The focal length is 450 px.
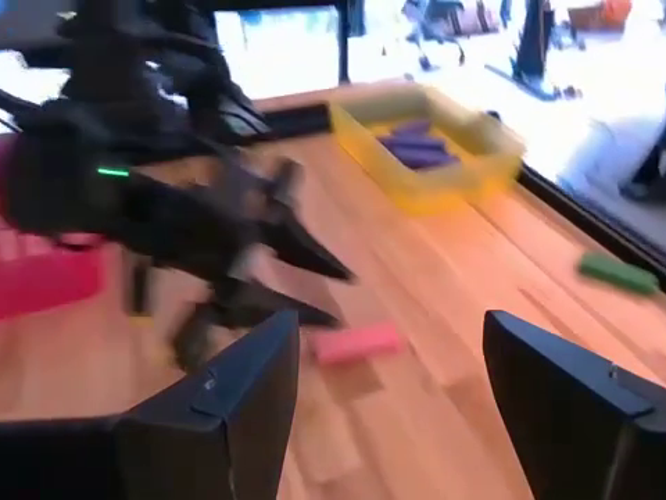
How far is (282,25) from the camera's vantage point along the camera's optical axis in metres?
2.91

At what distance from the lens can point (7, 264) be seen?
1.281 ft

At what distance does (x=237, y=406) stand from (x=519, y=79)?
3692 millimetres

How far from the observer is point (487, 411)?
35.3 cm

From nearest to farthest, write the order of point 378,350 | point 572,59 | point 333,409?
1. point 333,409
2. point 378,350
3. point 572,59

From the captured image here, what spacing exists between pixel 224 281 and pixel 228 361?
0.25m

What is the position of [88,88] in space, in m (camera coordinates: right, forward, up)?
(-0.175, 0.332, 0.116)

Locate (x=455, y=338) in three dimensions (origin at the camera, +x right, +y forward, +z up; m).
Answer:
(0.114, 0.410, -0.081)

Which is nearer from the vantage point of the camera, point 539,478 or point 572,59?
point 539,478

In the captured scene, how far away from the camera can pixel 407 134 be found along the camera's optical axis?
689 mm

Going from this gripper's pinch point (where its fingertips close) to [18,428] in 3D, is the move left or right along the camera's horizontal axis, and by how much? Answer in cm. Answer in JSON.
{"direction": "left", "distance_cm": 4.2}

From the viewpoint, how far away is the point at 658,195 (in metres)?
2.09

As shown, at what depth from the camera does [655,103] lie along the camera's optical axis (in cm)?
302.2

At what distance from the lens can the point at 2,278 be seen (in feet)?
1.31

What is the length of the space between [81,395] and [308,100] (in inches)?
22.50

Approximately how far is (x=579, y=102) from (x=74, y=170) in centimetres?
347.6

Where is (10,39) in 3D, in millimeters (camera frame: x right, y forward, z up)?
(-601, 873, 392)

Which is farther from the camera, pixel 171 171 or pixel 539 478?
pixel 171 171

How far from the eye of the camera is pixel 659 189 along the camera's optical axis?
2.08 meters

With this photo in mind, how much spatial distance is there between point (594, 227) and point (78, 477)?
588 mm

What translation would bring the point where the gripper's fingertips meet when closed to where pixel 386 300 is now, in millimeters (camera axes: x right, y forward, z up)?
(37, 339, -32)

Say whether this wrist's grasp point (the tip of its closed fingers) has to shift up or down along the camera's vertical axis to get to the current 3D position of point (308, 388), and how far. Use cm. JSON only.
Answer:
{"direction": "down", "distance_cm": 9.5}

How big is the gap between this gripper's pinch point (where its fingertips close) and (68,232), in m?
0.22

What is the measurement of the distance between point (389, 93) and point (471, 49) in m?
3.38

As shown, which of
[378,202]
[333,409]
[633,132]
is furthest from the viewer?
[633,132]

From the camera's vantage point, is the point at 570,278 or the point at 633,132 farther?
the point at 633,132

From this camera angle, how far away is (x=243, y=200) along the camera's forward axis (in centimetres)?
29.7
